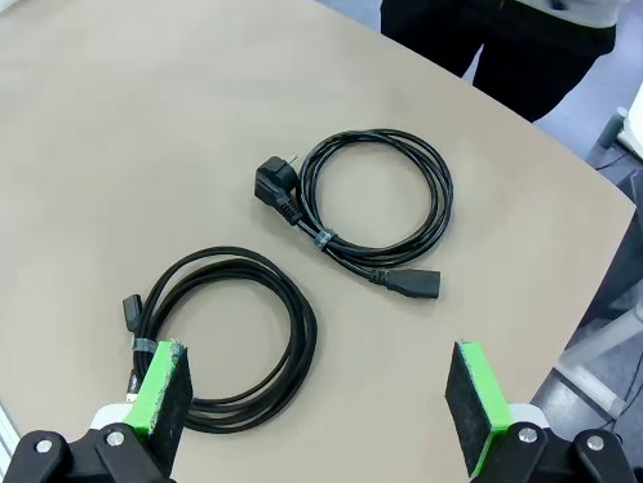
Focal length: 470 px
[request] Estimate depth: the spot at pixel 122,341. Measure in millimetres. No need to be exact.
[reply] approximately 384 millimetres
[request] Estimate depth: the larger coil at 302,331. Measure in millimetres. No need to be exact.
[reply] approximately 375 millimetres
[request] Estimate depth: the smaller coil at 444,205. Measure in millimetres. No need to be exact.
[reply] approximately 427 millimetres
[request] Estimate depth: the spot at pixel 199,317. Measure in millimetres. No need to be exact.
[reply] approximately 394 millimetres
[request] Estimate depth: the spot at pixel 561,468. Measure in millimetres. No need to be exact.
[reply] approximately 92 millimetres
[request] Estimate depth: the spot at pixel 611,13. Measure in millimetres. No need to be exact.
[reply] approximately 526 millimetres
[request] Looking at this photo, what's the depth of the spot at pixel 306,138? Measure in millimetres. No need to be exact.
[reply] approximately 480 millimetres
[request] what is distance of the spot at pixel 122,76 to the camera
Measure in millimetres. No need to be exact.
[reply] approximately 539 millimetres
